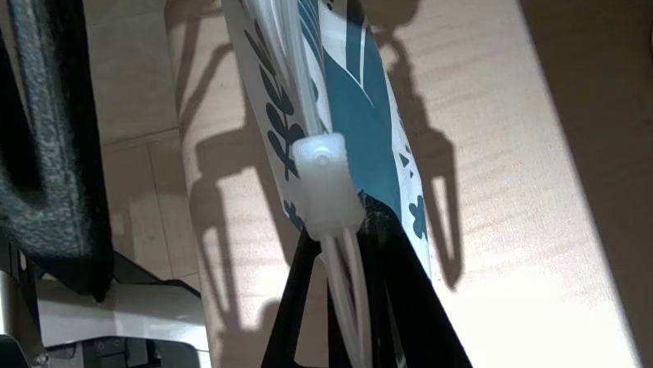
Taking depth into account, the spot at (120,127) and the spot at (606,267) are 109.3 cm apart.
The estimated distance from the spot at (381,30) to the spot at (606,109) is 13.6 cm.
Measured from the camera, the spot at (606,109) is 30.2 cm away.
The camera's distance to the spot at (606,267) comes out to 27.2 cm.
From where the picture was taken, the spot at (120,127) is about 116.8 cm away.
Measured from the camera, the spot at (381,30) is 32.7 cm away.
